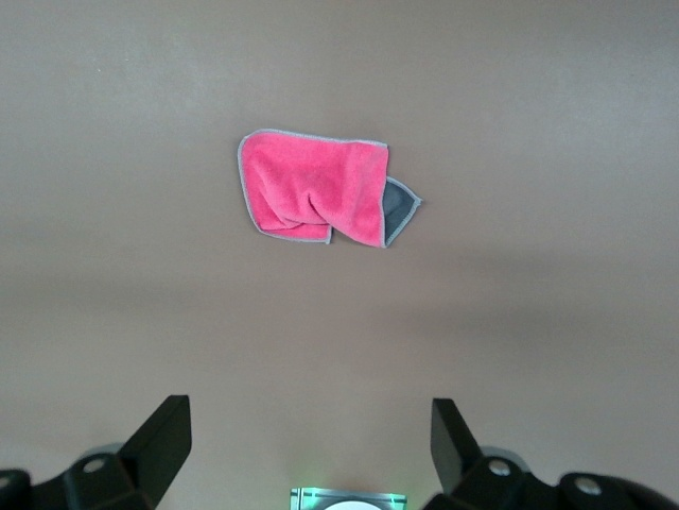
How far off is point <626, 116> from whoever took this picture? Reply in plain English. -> The distance from the camera to point <626, 116> is 0.531 m.
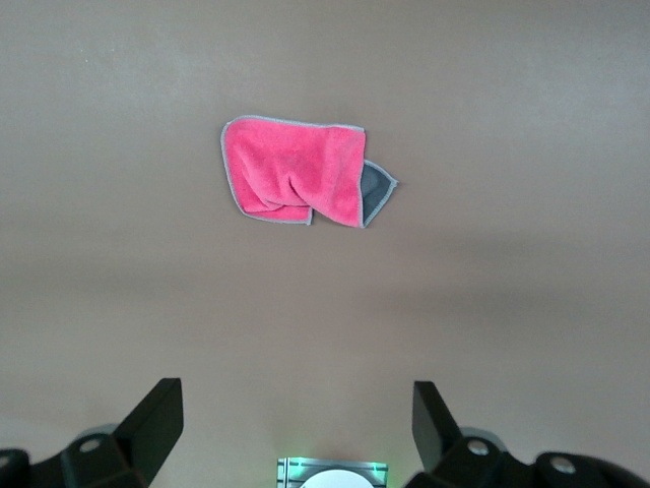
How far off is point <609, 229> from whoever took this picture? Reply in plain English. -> The distance from the camera to point <609, 229> is 0.577 m.
